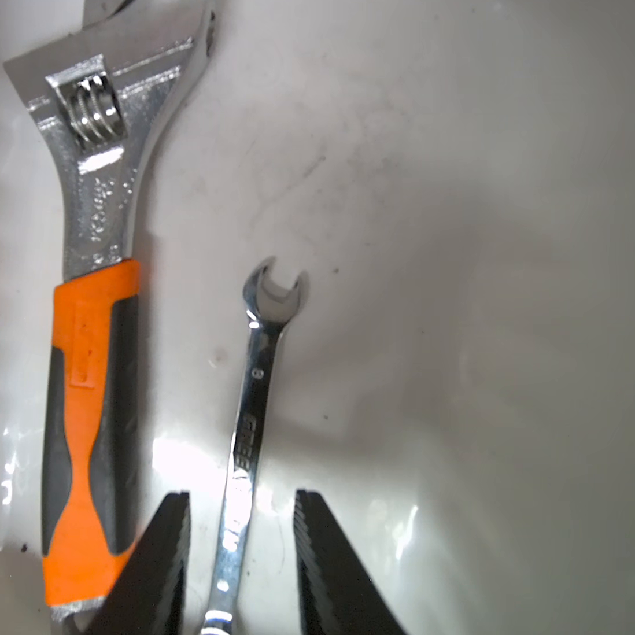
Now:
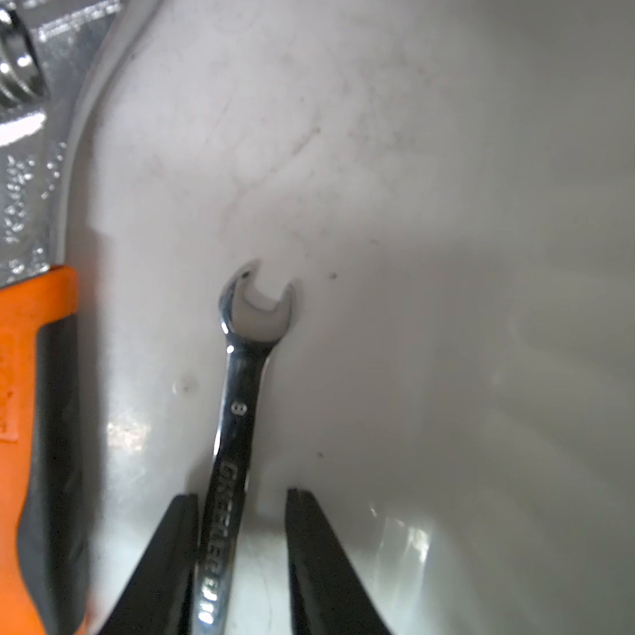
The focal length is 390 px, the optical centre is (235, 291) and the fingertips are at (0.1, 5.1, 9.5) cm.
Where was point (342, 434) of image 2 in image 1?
[340, 397]
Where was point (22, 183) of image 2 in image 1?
[105, 198]
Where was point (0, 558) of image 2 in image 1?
[76, 480]
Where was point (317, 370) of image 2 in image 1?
[320, 345]
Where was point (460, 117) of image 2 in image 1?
[433, 147]
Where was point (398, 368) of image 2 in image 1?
[385, 344]
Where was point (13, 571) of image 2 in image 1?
[85, 490]
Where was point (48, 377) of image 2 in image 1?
[118, 341]
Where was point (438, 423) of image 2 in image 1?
[418, 389]
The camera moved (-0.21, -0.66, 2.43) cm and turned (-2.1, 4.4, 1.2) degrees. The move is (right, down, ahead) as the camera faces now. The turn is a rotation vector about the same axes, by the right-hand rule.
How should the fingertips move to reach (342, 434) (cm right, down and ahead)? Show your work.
Same point in image 1: (340, 397)
Lens distortion: small
Without the rotation = (340, 397) rotated by (2.1, -4.4, -1.2) degrees = (310, 378)
Parallax in y = 378 - 434 = -56 px
Pixels from centre = 378 - 291 = 87 px
Depth = (focal length * move down - pixels from centre * move ahead) / parallax = (390 * (-0.66) - 87 * 2.43) / (-56) = (-257.4 - 211.41) / (-56) = -468.81 / (-56) = 8.4 cm
Right of the camera ~ 2.3 cm
Down from the camera ~ 2.9 cm
From the fingertips = (right, down, depth) - fingertips = (2.3, 2.9, 8.4) - (0.1, 5.1, 9.5) = (2.2, -2.2, -1.1) cm
If I closed now, would that point be between the fingertips? no
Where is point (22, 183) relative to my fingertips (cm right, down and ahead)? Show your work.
Same point in image 1: (105, 198)
Lens distortion: small
Without the rotation = (105, 198) rotated by (2.1, -4.4, -1.2) degrees = (67, 183)
Parallax in x = 67 - 22 = 45 px
Pixels from centre = 67 - 235 = -168 px
Depth = (focal length * move right - pixels from centre * move ahead) / parallax = (390 * (-0.21) - (-168) * 2.43) / 45 = (-81.9 - (-408.24)) / 45 = 326.34 / 45 = 7.3 cm
Right of the camera = (x - centre x) * depth / focal length = (22 - 235) * 7.3 / 390 = -4.0 cm
Down from the camera = (y - centre y) * depth / focal length = (183 - 291) * 7.3 / 390 = -2.0 cm
From the fingertips = (right, down, depth) - fingertips = (-4.0, -2.0, 7.3) - (0.1, 5.1, 9.5) = (-4.1, -7.1, -2.2) cm
If I closed now, would that point be between the fingertips? no
